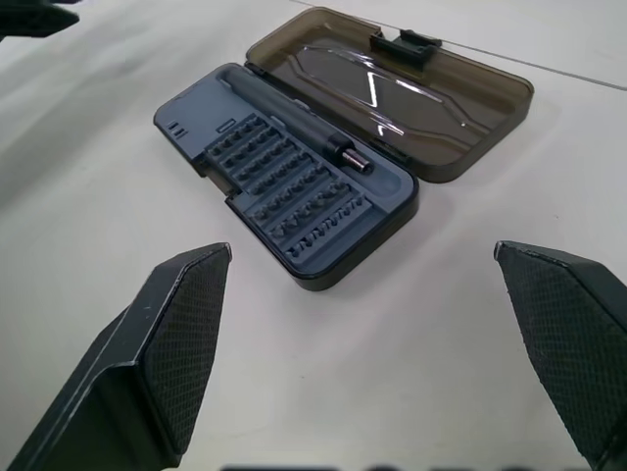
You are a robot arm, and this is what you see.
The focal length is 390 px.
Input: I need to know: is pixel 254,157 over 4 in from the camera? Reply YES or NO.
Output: YES
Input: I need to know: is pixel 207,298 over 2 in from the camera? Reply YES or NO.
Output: YES
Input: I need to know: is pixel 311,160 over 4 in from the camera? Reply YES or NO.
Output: YES
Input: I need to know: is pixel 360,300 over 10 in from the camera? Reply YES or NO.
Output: NO
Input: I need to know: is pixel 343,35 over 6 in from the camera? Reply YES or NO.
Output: YES
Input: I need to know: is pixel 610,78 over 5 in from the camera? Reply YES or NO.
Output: YES
